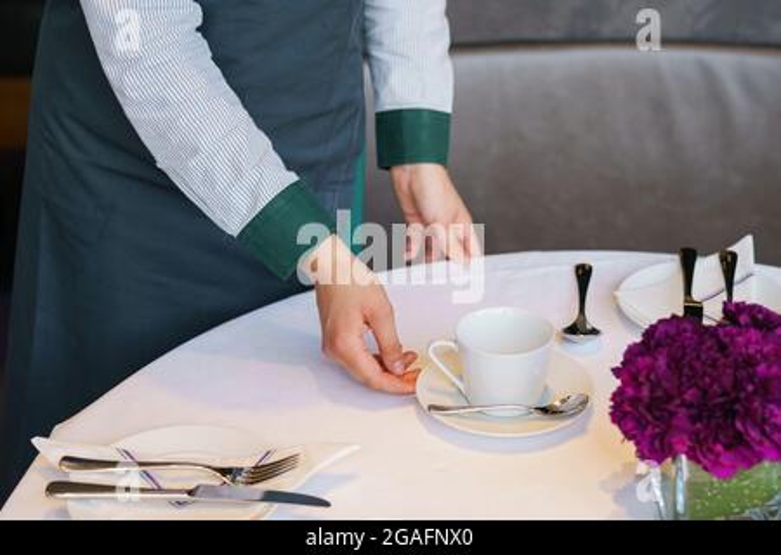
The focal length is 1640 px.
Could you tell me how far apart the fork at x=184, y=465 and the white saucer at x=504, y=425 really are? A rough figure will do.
1 foot
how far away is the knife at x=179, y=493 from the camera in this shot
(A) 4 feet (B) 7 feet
A
